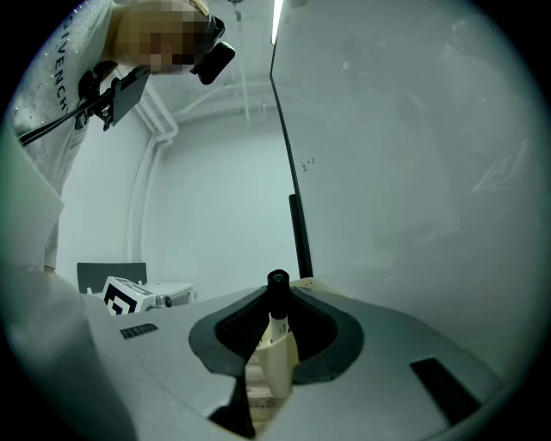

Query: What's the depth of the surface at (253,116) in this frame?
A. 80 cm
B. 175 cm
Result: B
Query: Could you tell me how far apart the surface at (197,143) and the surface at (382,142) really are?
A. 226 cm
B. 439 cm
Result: A
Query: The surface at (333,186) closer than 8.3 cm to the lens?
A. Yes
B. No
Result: B
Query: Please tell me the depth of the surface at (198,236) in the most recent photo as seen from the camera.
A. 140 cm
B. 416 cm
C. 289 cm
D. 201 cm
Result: A
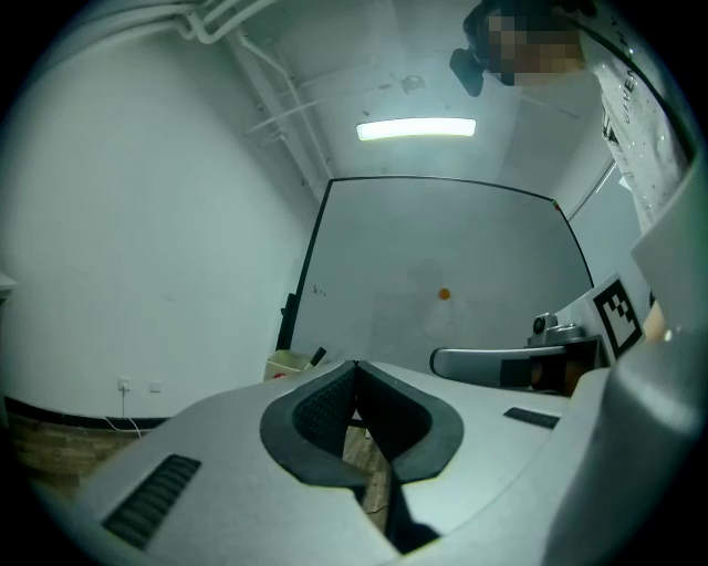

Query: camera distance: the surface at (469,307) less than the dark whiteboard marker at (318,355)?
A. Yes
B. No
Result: B
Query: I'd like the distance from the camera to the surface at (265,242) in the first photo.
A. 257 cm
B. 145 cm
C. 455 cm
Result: B
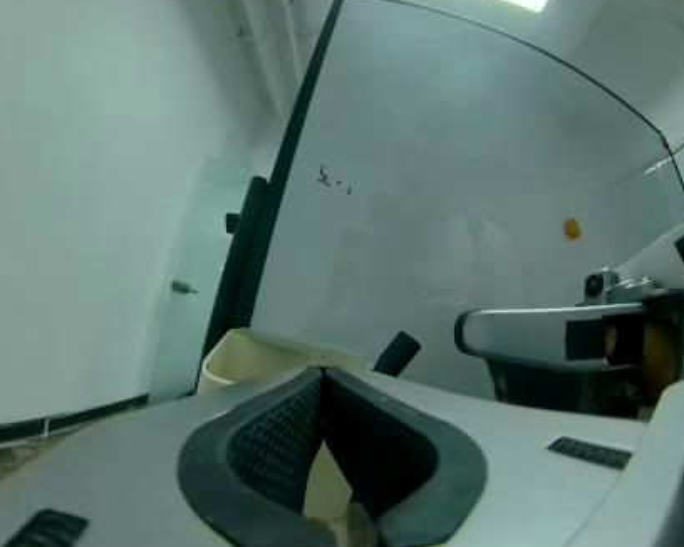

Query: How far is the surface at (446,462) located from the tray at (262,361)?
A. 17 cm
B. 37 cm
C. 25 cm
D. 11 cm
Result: A
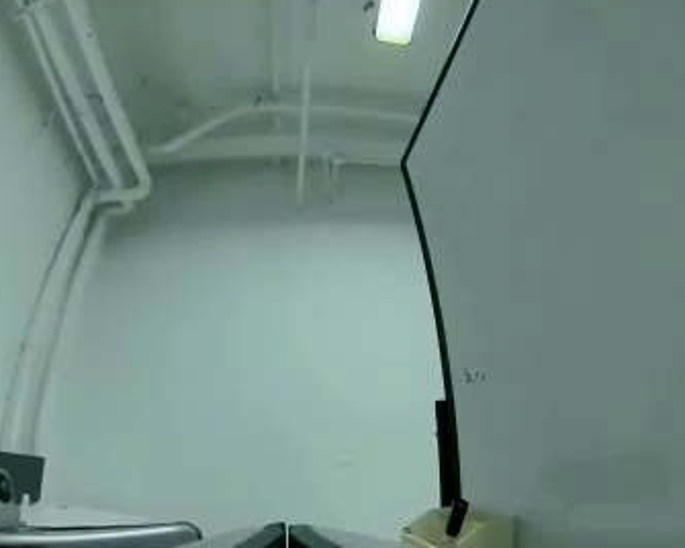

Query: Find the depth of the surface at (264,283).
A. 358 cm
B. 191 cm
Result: B
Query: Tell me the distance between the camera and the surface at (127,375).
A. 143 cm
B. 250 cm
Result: A
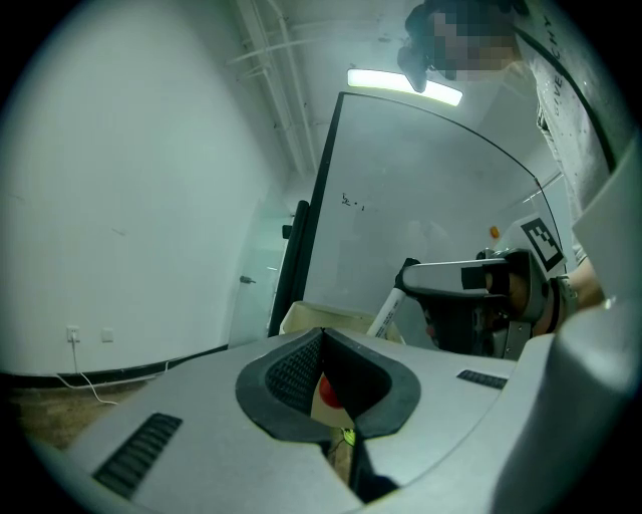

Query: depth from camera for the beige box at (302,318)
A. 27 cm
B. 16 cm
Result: B
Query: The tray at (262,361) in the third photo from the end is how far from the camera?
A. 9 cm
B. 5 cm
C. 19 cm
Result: C
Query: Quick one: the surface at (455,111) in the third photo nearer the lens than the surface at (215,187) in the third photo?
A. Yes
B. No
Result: A
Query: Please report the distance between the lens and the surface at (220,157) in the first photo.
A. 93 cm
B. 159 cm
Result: B
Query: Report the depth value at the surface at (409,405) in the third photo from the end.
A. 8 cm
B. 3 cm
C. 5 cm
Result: A
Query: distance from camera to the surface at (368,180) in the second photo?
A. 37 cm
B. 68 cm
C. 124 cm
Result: B
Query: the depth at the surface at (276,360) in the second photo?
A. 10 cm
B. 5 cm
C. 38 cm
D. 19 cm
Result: C
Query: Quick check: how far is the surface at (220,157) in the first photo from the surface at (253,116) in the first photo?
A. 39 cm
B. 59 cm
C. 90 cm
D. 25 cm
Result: C
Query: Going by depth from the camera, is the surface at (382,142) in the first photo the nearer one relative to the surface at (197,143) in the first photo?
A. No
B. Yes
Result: B
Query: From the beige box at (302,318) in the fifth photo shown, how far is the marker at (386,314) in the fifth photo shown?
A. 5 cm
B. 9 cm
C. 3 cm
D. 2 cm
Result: B
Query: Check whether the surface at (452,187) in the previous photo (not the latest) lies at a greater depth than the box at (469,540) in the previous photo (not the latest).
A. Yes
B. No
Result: A
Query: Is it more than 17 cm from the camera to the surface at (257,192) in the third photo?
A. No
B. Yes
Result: B
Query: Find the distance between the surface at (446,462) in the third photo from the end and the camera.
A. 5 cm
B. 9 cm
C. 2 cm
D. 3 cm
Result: A
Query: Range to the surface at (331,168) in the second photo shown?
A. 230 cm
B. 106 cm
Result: A
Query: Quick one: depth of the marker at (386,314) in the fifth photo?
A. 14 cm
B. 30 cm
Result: A
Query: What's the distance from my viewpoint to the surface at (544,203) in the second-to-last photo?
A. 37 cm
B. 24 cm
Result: A
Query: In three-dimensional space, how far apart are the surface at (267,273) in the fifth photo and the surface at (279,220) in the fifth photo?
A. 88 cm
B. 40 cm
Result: A
